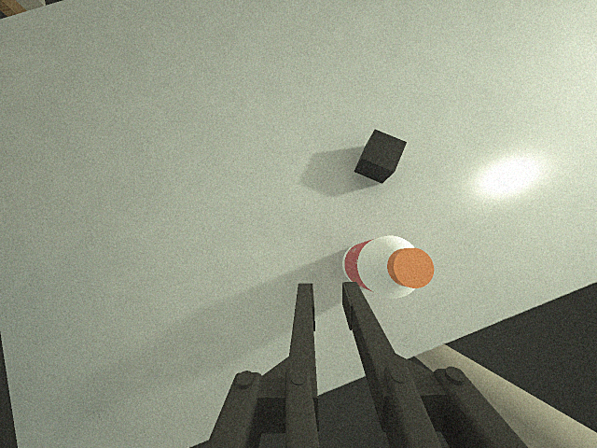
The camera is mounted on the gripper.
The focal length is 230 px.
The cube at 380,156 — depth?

0.283 metres

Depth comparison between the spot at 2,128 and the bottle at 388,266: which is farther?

The spot at 2,128

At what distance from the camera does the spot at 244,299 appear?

0.299 metres

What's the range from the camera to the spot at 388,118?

0.338 metres

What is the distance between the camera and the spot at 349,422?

0.835 metres

